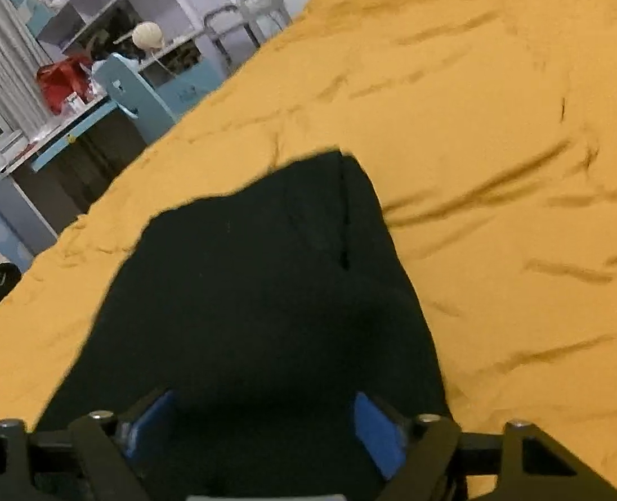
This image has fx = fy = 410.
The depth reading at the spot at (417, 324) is 190 millimetres.
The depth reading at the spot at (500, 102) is 393 millimetres.
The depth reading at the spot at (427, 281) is 251 millimetres.
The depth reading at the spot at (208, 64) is 1809 millimetres.
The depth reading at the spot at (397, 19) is 1015 millimetres.
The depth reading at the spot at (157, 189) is 619 millimetres.
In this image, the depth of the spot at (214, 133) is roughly 733 millimetres.
